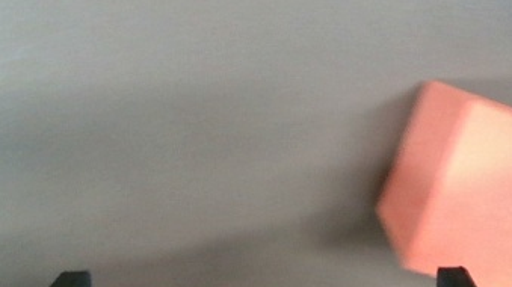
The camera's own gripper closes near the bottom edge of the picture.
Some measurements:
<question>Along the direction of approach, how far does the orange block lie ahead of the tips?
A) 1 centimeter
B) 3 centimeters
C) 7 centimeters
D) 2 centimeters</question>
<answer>B) 3 centimeters</answer>
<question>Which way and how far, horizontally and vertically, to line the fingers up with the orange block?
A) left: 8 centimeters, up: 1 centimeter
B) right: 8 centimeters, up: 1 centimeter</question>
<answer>B) right: 8 centimeters, up: 1 centimeter</answer>
